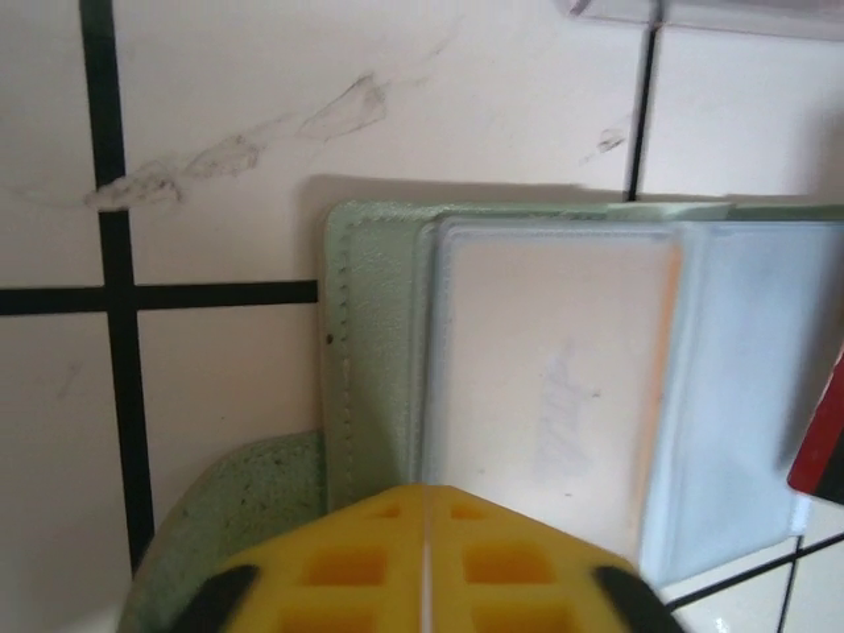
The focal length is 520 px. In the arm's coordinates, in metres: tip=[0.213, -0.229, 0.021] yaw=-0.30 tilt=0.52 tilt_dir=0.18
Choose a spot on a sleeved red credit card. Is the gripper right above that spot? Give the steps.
Sleeved red credit card: at (815, 474)
Where the gripper would land: (410, 490)
Offset right in the picture ≈ 0.120 m
Offset up in the picture ≈ -0.022 m (measured in the arm's xy plane; from this camera angle, the point appears above the landing spot)
Picture right, in the arm's axes = (cos(yaw), sin(yaw)) = (cos(-0.30), sin(-0.30)) = (0.955, -0.296)
Picture up, in the arm's axes = (-sin(yaw), cos(yaw)) = (0.296, 0.955)
Move = offset right × picture right + offset up × picture up = 0.120 × (0.955, -0.296) + (-0.022) × (0.296, 0.955) = (0.108, -0.057) m
New position = tip + move = (0.213, -0.229) + (0.108, -0.057) = (0.321, -0.286) m
Length of the move = √(0.108² + (-0.057)²) = 0.122 m
Lined up (within 0.02 m)? 0.122 ≥ 0.02, so no
